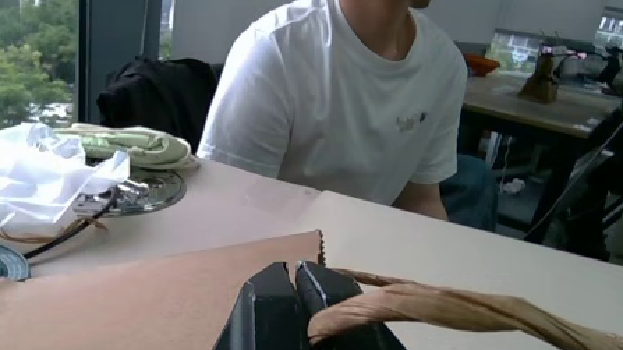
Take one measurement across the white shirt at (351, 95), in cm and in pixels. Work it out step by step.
Actual span ~ 39.1 cm
Opposite edges: (228, 59), (458, 127)
Span in the image = sqrt((458 - 228)**2 + (127 - 59)**2) = 240 px
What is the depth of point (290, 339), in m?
0.067
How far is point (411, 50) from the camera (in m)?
0.811
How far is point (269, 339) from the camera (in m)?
0.066
